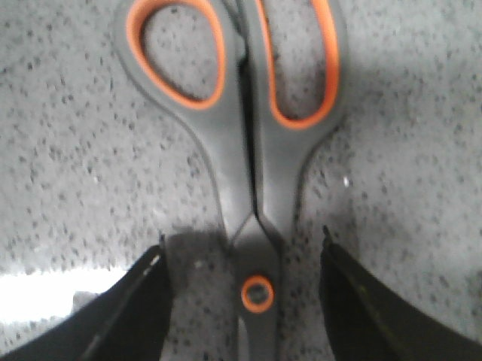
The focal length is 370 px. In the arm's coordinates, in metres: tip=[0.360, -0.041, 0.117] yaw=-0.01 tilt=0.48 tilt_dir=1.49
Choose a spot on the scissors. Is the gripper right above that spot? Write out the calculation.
Scissors: at (257, 186)
Going straight down, the gripper lands at: (245, 270)
Offset right in the image ~ 0.005 m
Offset up in the image ~ 0.027 m
Image right, in the arm's axes = (cos(yaw), sin(yaw)) = (cos(-0.01), sin(-0.01)) = (1.000, -0.010)
Image up, in the arm's axes = (-sin(yaw), cos(yaw)) = (0.010, 1.000)
Move = offset right * image right + offset up * image up = 0.005 * (1.000, -0.010) + 0.027 * (0.010, 1.000) = (0.005, 0.027) m
Target = tip + move = (0.360, -0.041) + (0.005, 0.027) = (0.365, -0.014) m
Distance to move = sqrt(0.005**2 + 0.027**2) = 0.027 m
Lined up (within 0.02 m)? 0.027 >= 0.02, so no
